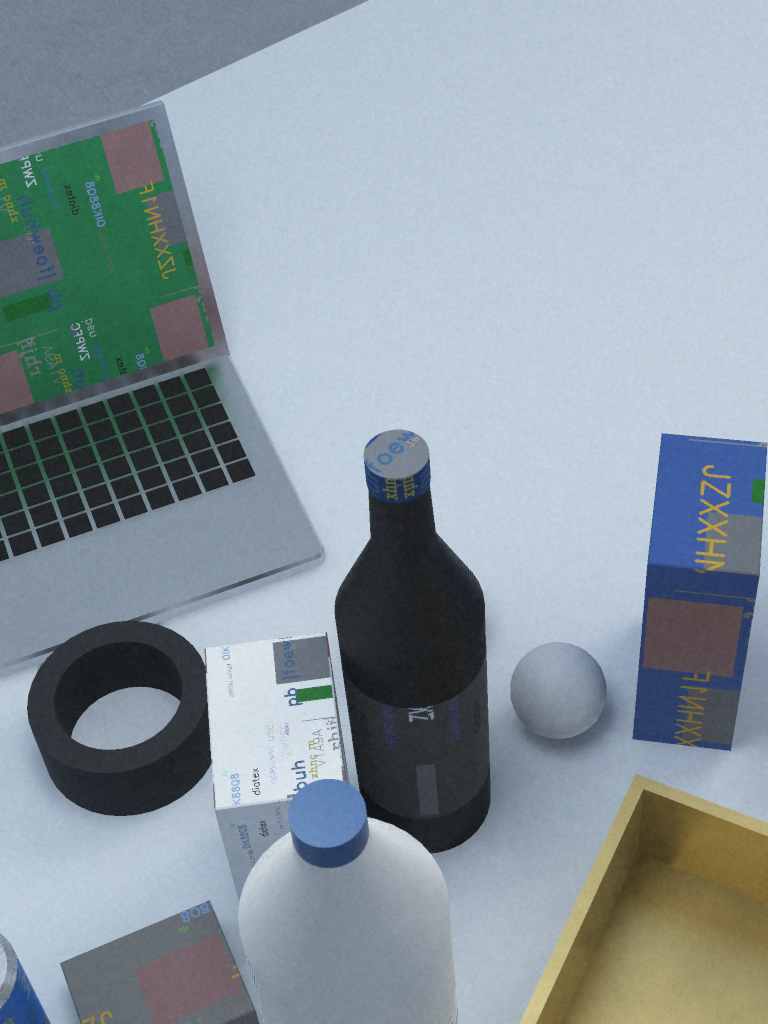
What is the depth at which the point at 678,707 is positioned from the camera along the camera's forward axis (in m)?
1.01

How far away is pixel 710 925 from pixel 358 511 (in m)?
0.37

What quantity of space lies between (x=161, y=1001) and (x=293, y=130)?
2.515ft

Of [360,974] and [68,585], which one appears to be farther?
[68,585]

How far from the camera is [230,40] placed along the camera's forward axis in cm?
258.3

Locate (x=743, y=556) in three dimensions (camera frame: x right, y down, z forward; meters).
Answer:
(0.187, 0.023, 0.911)

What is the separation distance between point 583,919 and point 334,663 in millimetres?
265

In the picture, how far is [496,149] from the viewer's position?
140.3cm

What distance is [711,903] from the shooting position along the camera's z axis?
3.176 ft

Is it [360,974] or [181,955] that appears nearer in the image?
[360,974]

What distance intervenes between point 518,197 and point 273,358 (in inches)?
9.75

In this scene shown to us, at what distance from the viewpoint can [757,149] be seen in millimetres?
1383

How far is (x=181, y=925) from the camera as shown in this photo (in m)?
0.95

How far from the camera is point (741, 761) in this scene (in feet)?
3.37

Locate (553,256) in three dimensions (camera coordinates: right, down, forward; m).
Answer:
(0.127, -0.192, 1.318)

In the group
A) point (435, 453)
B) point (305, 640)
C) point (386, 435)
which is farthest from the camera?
point (435, 453)

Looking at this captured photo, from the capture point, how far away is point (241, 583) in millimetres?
1123

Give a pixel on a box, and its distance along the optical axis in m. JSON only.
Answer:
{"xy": [699, 589], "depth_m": 0.921}
